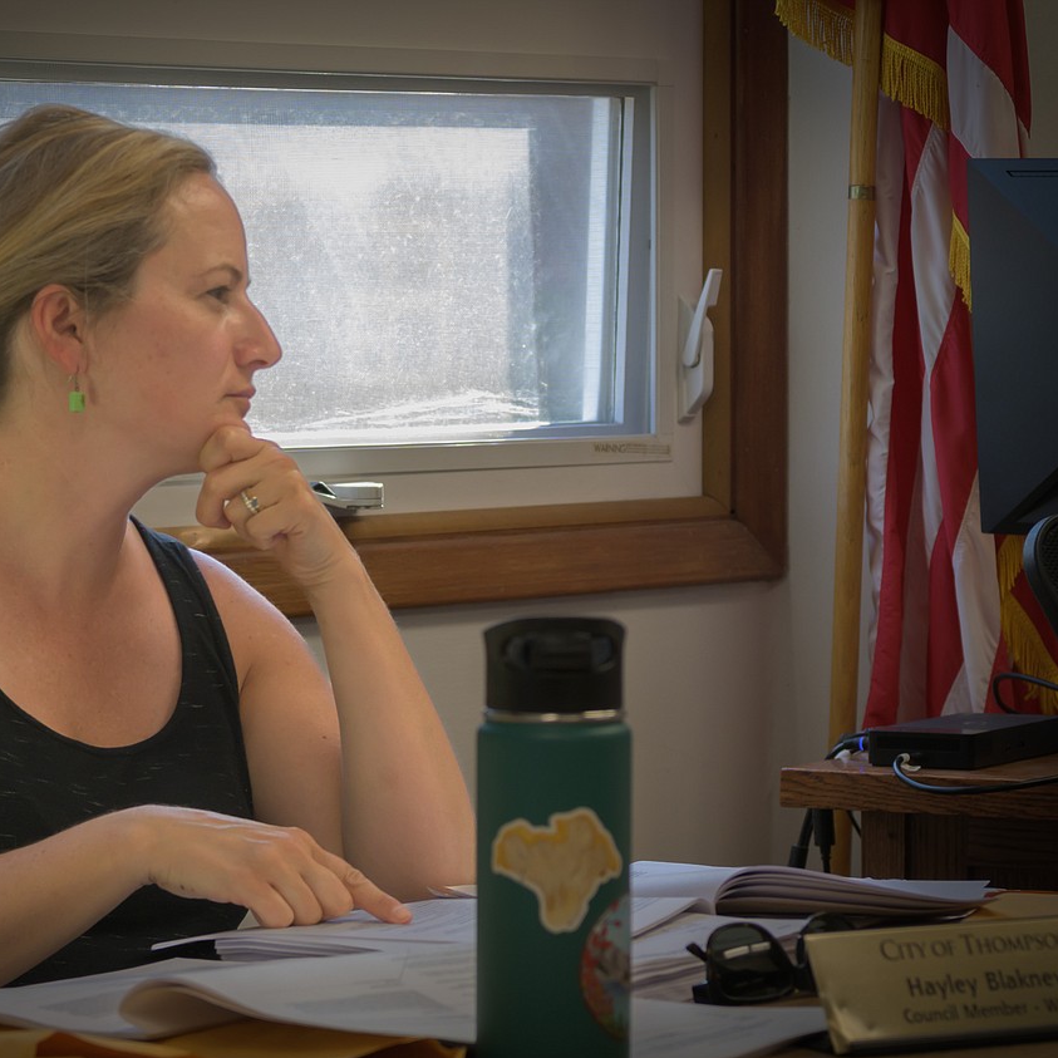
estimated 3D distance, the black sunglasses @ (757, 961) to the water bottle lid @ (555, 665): 0.28 metres.
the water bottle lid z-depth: 1.16 metres.
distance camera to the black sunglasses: 1.33 metres.
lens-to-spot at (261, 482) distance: 1.87 metres.
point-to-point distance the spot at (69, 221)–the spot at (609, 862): 0.86 metres.
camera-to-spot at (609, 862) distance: 1.17 metres.
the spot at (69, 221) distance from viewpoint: 1.84 metres.
